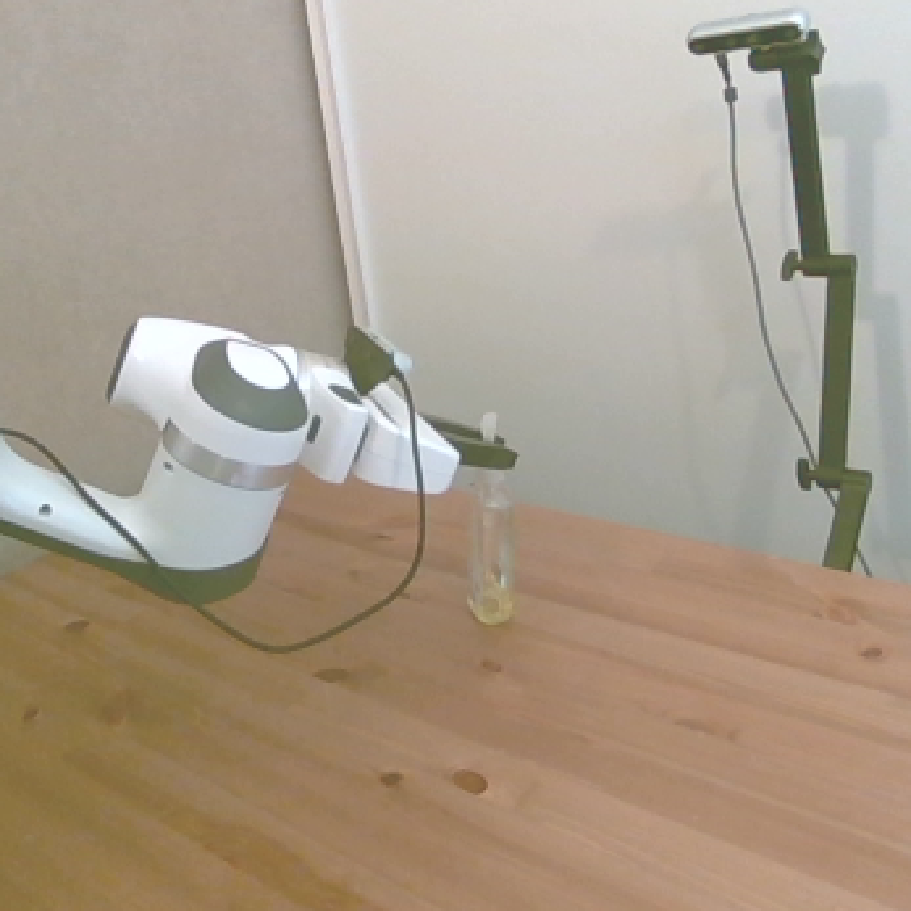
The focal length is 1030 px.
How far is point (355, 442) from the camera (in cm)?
76.9
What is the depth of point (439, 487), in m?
0.791
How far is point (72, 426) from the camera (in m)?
0.583
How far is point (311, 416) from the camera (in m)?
0.715
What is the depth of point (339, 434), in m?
0.769
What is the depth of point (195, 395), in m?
0.692
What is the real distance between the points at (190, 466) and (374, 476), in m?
0.158
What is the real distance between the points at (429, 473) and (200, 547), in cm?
18.7
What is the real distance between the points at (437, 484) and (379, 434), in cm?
6.1
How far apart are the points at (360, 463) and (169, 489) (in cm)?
18.1
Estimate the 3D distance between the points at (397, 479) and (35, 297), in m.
0.323
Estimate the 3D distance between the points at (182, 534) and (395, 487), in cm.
17.6
